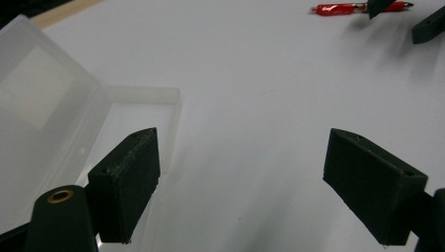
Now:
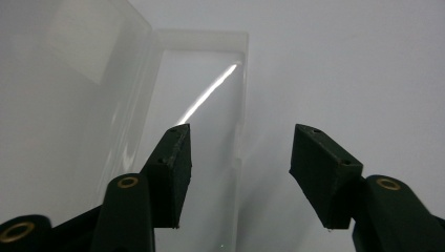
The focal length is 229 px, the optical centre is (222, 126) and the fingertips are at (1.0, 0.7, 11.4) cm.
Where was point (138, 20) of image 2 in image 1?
[89, 78]
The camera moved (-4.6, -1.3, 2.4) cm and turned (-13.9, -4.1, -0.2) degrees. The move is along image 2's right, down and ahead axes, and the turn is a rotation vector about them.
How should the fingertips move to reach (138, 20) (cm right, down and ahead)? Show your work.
Match in image 1: (89, 78)
Lens distortion: small
With the camera's turn undone = (89, 78) rotated by (13.9, 4.1, 0.2) degrees = (100, 18)
Shift in x = 100 - 138 = -38 px
Pixels from centre = 100 - 222 = -122 px
Depth = (focal length × move right - pixels from centre × move ahead) / shift = (229 × (-4.6) - (-122) × 2.4) / (-38) = (-1053.4 - (-292.8)) / (-38) = -760.6 / (-38) = 20.0 cm
Right of the camera = (x - centre x) × depth / focal length = (138 - 222) × 20.0 / 229 = -7.3 cm
Down from the camera = (y - centre y) × depth / focal length = (20 - 126) × 20.0 / 229 = -9.3 cm
Offset = (right, down, depth) - fingertips = (-7.3, -9.3, 20.0) - (1.0, 0.7, 11.4) = (-8.3, -10.0, 8.6) cm
Is that point where the fingertips would close? no
